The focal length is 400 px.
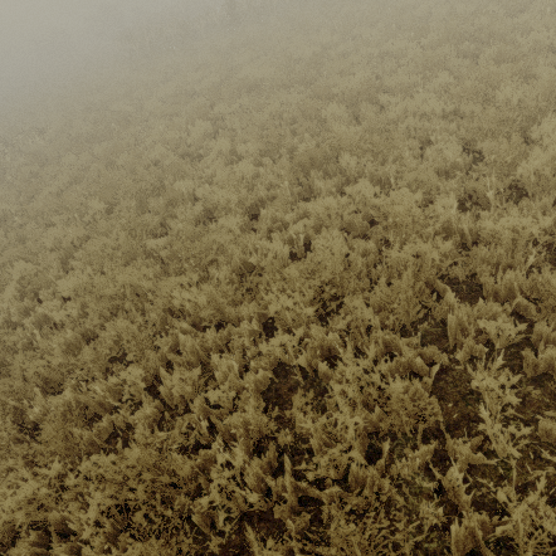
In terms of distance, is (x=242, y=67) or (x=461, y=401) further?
(x=242, y=67)

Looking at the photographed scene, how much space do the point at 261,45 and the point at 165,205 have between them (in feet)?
35.4

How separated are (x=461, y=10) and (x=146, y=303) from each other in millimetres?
11494

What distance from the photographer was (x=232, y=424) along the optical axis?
11.9 ft

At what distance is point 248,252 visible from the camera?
5.52m

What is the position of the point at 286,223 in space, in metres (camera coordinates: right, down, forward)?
(0.10, -0.83, 6.04)

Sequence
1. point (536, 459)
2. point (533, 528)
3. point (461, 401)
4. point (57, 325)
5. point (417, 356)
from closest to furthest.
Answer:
point (533, 528)
point (536, 459)
point (461, 401)
point (417, 356)
point (57, 325)

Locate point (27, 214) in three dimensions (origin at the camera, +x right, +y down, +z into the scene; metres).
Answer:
(-5.83, -1.48, 8.96)

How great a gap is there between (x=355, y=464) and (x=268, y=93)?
1003 centimetres

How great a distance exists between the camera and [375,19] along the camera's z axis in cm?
1325

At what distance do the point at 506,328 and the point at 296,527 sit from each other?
2.42m

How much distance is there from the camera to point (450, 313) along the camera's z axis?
3.83 metres

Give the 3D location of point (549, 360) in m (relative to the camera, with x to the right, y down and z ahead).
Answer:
(2.21, 0.67, 3.45)

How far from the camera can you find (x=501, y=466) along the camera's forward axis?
10.3 feet

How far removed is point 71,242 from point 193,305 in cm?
413

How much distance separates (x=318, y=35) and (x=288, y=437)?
13.3 m

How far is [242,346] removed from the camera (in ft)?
15.3

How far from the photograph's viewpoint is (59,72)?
33.8 meters

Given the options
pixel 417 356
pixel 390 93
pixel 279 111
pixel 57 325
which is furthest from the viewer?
pixel 279 111

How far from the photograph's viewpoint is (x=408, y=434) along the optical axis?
3301 mm

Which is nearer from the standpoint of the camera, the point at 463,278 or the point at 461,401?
the point at 461,401

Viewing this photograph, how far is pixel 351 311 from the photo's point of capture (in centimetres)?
426

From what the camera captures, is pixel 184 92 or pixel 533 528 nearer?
pixel 533 528
